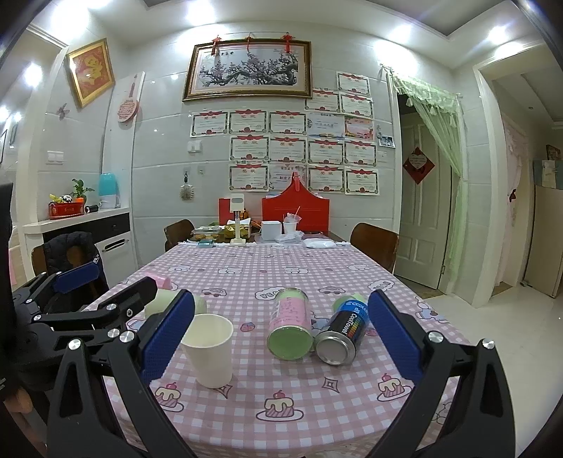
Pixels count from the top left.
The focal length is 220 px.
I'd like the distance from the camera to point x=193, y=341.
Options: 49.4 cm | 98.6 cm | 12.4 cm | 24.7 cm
24.7 cm
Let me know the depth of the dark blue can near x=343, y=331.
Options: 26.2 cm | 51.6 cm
26.2 cm
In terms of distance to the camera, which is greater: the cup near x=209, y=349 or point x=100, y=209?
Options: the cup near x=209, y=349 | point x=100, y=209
point x=100, y=209
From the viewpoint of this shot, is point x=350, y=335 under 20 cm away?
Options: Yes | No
No
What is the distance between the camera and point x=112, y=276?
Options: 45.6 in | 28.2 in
45.6 in
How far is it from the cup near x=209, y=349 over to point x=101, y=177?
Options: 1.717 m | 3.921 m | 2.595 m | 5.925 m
1.717 m
